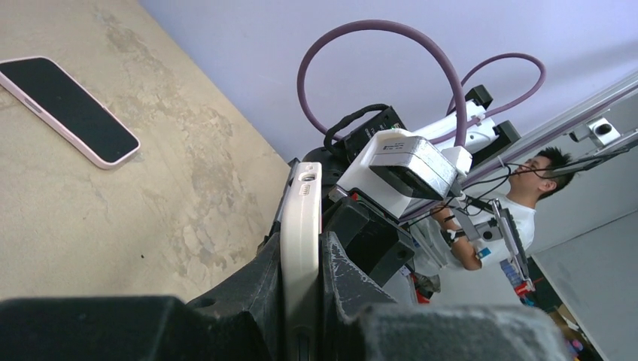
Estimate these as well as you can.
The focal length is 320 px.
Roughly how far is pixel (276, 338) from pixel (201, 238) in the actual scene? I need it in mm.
about 402 mm
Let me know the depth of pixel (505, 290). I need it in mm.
about 2691 mm
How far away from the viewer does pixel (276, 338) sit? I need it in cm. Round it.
about 9 cm
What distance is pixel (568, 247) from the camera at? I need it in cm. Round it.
about 284 cm
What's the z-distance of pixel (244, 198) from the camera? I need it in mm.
about 589 mm
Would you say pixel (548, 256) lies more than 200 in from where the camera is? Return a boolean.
false
